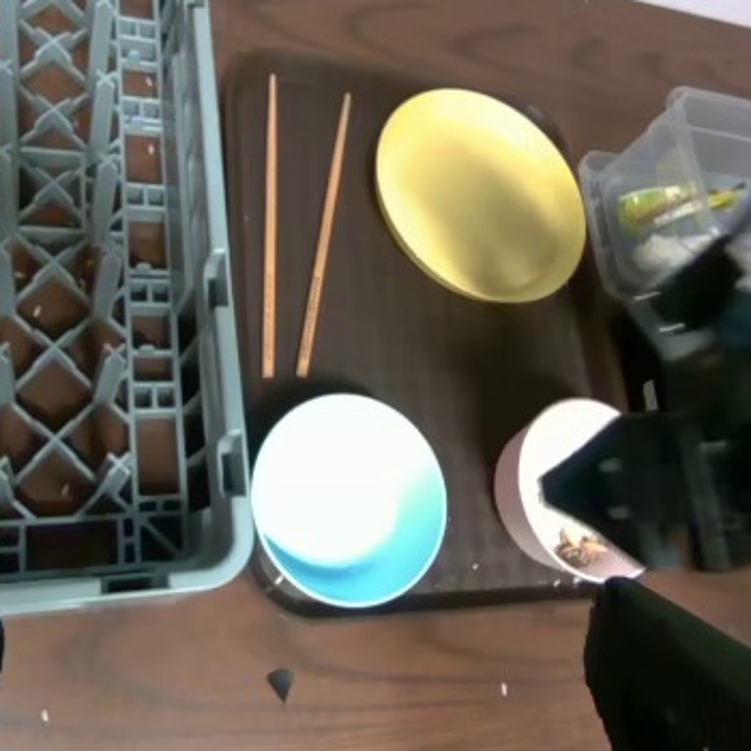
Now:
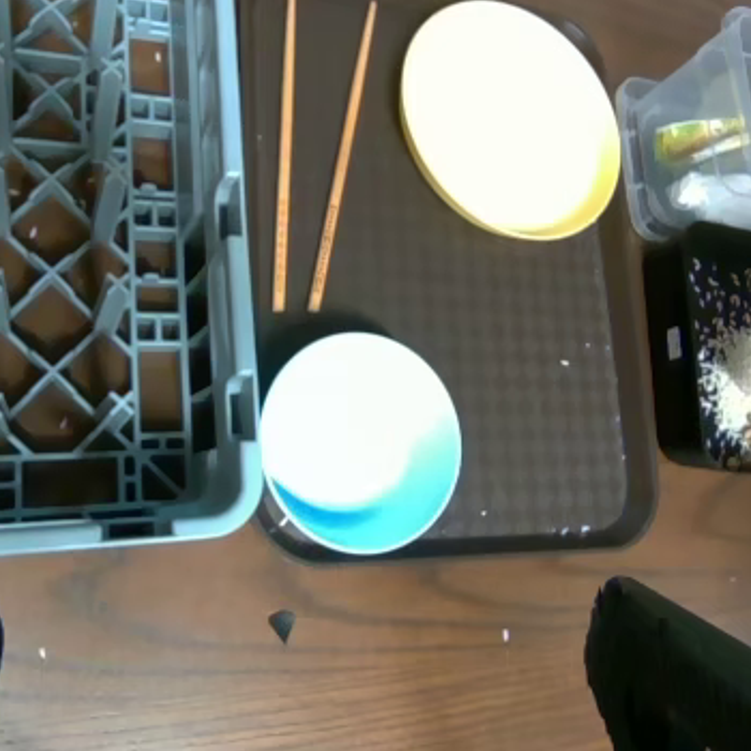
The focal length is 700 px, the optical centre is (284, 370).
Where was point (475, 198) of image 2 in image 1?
[450, 266]
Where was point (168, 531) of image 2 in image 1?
[164, 584]
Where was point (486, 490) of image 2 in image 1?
[475, 544]
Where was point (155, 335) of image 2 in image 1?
[151, 403]
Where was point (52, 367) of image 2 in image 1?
[54, 436]
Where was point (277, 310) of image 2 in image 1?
[267, 376]
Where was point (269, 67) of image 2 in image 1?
[253, 155]
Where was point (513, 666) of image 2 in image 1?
[512, 721]
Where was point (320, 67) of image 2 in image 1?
[301, 153]
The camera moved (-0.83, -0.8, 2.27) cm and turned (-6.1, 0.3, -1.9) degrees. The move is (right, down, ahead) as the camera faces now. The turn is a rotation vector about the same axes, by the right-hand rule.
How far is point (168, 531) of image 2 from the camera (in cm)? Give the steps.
In image 1: (164, 584)
Lens distortion: small
Corrected for the turn = (164, 584) rotated by (6.1, -0.3, 1.9) degrees = (158, 501)
Disparity in y = 501 − 531 = -30 px
Pixels from centre = 501 − 370 = 131 px
Depth = (focal length × move down − pixels from centre × move ahead) ÷ disparity = (700 × (-0.8) − 131 × 2.27) ÷ (-30) = (-560 − 297.37) ÷ (-30) = -857.37 ÷ (-30) = 28.6 cm
